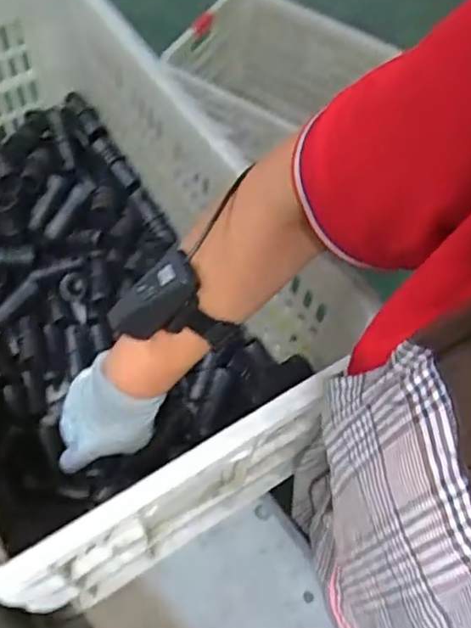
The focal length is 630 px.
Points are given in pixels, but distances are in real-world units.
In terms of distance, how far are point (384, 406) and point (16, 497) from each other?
1.420 feet

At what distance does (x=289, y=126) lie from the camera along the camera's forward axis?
1815 millimetres

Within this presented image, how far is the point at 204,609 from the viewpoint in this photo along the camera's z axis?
62.7cm

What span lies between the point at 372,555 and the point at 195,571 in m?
0.371

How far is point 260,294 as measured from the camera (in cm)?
46.0

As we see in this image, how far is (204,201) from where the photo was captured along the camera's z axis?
64.8 centimetres

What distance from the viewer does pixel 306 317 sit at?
564 mm

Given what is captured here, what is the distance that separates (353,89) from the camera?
0.359 meters

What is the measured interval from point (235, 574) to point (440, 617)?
41.3cm

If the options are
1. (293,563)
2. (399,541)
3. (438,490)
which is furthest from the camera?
(293,563)

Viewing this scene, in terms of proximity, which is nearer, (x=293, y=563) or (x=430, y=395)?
(x=430, y=395)

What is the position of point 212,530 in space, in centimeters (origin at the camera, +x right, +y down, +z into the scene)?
(-2.5, 23.2, 65.7)

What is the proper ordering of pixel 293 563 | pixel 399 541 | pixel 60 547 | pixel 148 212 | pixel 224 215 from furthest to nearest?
1. pixel 148 212
2. pixel 293 563
3. pixel 224 215
4. pixel 60 547
5. pixel 399 541

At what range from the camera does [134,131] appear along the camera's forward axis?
2.365 feet

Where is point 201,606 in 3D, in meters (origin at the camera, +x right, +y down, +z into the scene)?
(-0.035, 0.302, 0.628)

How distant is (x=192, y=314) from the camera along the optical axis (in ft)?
1.515

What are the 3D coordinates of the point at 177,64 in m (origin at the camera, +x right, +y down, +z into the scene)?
(-0.180, -0.742, 1.958)

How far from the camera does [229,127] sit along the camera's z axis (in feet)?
6.249

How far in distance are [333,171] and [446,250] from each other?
0.293 feet

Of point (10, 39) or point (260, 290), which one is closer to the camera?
point (260, 290)

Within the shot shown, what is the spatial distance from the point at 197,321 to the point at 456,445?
0.252m

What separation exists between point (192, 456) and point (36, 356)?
36.9cm

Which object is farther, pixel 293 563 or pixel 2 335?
pixel 2 335
